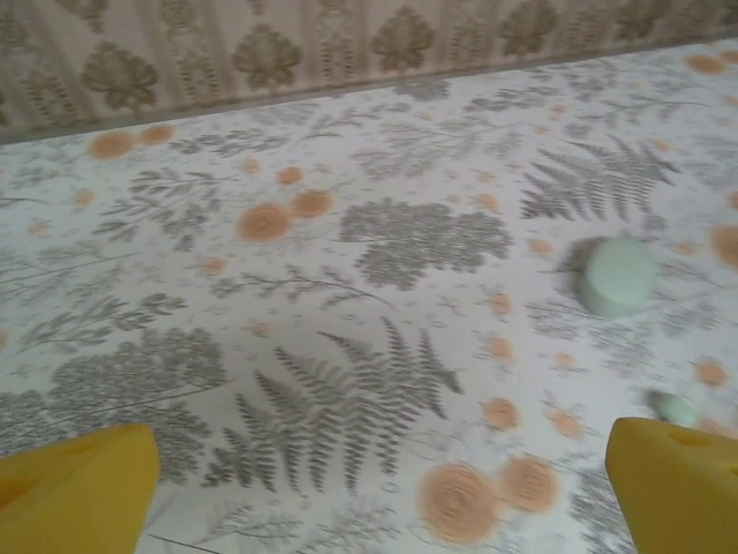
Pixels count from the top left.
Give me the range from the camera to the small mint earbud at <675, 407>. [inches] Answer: Its depth is about 10.3 in.
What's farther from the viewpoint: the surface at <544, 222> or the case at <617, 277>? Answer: That's the surface at <544, 222>.
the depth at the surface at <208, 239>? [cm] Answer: About 34.6 cm from the camera.
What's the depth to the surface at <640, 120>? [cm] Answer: About 42.9 cm.
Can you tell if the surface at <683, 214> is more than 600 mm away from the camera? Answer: no
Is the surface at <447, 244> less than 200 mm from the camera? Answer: no
